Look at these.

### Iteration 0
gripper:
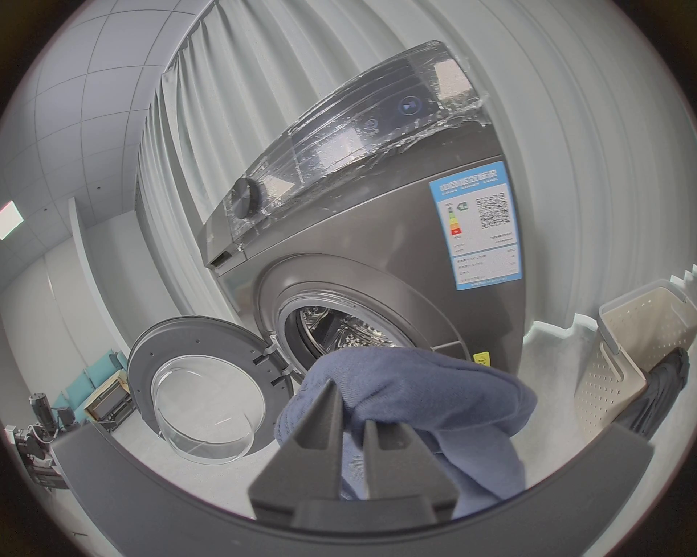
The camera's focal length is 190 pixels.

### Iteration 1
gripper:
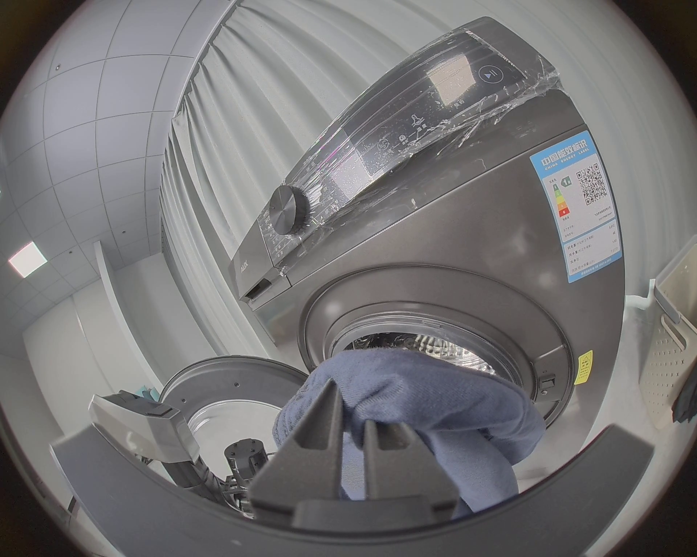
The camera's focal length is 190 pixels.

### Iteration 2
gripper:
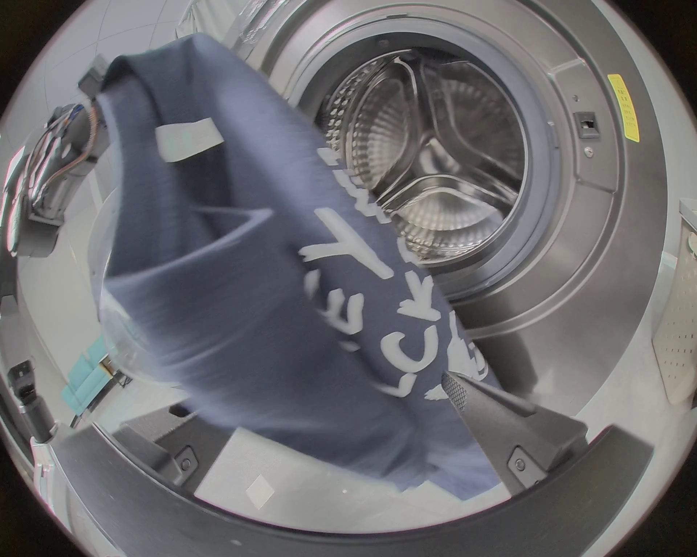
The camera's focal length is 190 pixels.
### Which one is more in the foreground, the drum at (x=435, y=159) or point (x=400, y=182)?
the drum at (x=435, y=159)

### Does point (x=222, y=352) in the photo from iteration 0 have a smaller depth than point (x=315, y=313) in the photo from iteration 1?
no

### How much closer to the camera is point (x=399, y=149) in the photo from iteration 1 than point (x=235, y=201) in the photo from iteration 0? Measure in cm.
11.6 centimetres

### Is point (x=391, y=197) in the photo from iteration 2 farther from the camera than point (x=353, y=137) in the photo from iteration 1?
yes

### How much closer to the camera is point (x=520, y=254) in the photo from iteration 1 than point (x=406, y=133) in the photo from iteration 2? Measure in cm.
23.7 centimetres

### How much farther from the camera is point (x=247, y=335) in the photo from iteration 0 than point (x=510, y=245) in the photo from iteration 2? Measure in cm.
25.8 centimetres

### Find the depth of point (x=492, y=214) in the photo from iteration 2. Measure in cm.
about 36.4 centimetres

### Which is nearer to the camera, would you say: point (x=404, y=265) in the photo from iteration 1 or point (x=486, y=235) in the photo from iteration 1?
point (x=486, y=235) in the photo from iteration 1

